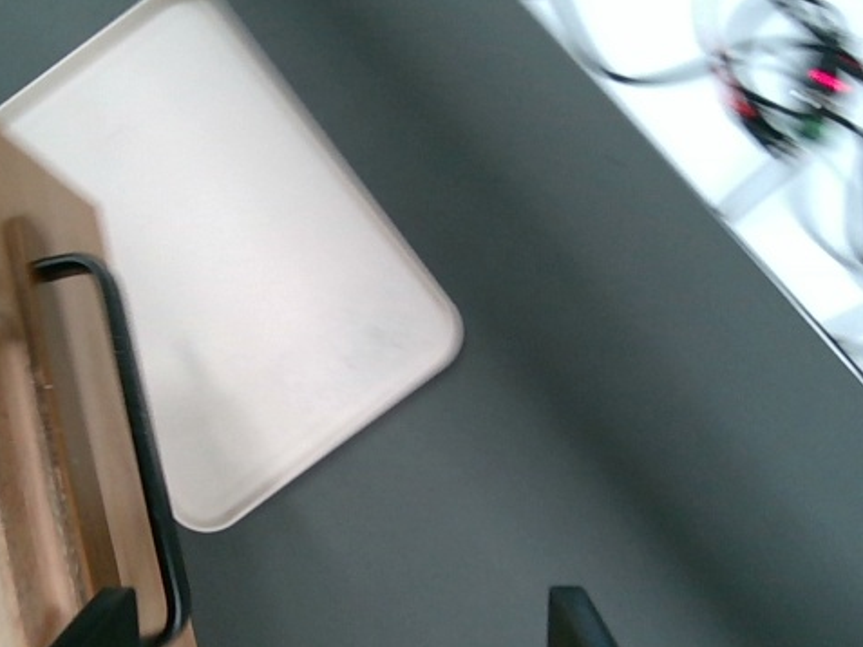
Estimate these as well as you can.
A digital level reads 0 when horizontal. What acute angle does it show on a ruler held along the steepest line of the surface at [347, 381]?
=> 0°.
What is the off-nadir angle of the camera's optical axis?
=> 6°.
